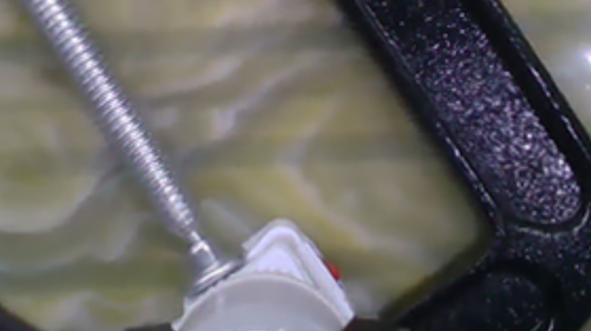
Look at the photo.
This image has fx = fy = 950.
pixel 250,81 depth from viewpoint: 33 cm
pixel 13,24 range from camera: 32 cm
lens-to-pixel 570,317 distance: 32 cm
pixel 440,232 depth estimate: 33 cm
pixel 334,93 depth estimate: 33 cm
camera-to-pixel 66,3 distance: 31 cm
